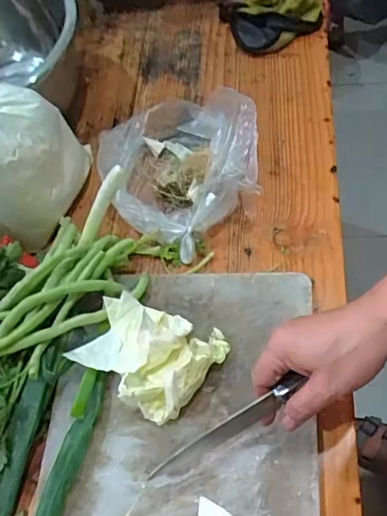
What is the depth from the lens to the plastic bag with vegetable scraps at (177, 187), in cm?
53.3
